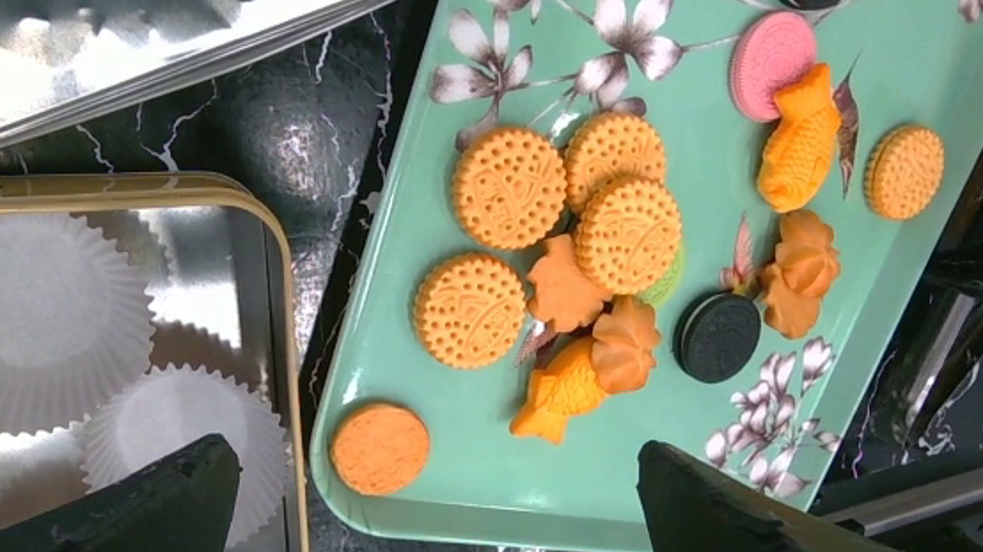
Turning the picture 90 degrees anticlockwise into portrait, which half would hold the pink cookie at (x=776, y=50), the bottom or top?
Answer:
top
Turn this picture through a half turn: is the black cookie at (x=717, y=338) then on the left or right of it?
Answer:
left
